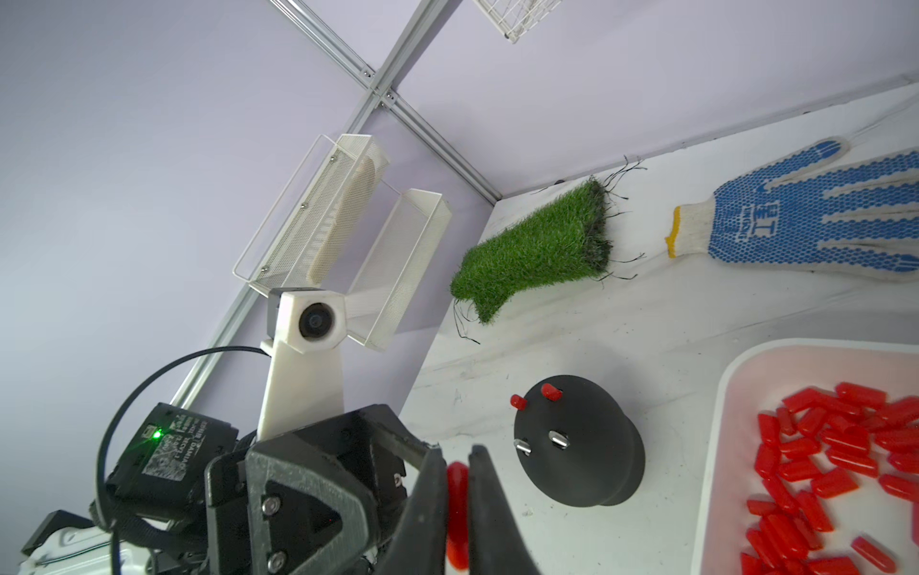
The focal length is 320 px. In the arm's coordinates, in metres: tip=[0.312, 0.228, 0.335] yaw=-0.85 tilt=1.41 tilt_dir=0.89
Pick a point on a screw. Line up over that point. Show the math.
Screw: at (279, 557)
Going straight down, the gripper lands: below the image
Offset right in the image ≈ -0.110 m
Offset up in the image ≈ -0.006 m, ignoring height (the point only appears above the landing spot because of the viewpoint)
Image right, in the arm's axes = (cos(yaw), sin(yaw)) = (cos(-0.85), sin(-0.85)) = (0.660, -0.751)
Image up, in the arm's axes = (-sin(yaw), cos(yaw)) = (0.751, 0.660)
Move = offset right * image right + offset up * image up = -0.110 * (0.660, -0.751) + (-0.006) * (0.751, 0.660) = (-0.077, 0.079) m
New position = tip + move = (0.312, 0.228) + (-0.077, 0.079) = (0.235, 0.307) m
Length of the move = sqrt((-0.077)^2 + 0.079^2) = 0.110 m
Lined up before moving (within 0.02 m)? 0.110 >= 0.02, so no
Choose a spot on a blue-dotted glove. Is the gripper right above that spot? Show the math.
Blue-dotted glove: at (834, 220)
Going straight down, the gripper lands: below the image
Offset right in the image ≈ 0.204 m
Offset up in the image ≈ 0.231 m
Image right, in the arm's axes = (cos(yaw), sin(yaw)) = (cos(-0.85), sin(-0.85)) = (0.660, -0.751)
Image up, in the arm's axes = (-sin(yaw), cos(yaw)) = (0.751, 0.660)
Move = offset right * image right + offset up * image up = 0.204 * (0.660, -0.751) + 0.231 * (0.751, 0.660) = (0.308, -0.001) m
New position = tip + move = (0.312, 0.228) + (0.308, -0.001) = (0.620, 0.227) m
Length of the move = sqrt(0.308^2 + (-0.001)^2) = 0.308 m
Lined up (within 0.02 m)? 0.308 >= 0.02, so no
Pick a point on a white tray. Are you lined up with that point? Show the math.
White tray: at (783, 366)
Going straight down, the gripper lands: below the image
Offset right in the image ≈ 0.094 m
Offset up in the image ≈ 0.119 m
Image right, in the arm's axes = (cos(yaw), sin(yaw)) = (cos(-0.85), sin(-0.85)) = (0.660, -0.751)
Image up, in the arm's axes = (-sin(yaw), cos(yaw)) = (0.751, 0.660)
Move = offset right * image right + offset up * image up = 0.094 * (0.660, -0.751) + 0.119 * (0.751, 0.660) = (0.151, 0.008) m
New position = tip + move = (0.312, 0.228) + (0.151, 0.008) = (0.463, 0.236) m
Length of the move = sqrt(0.151^2 + 0.008^2) = 0.151 m
Lined up (within 0.02 m)? 0.151 >= 0.02, so no
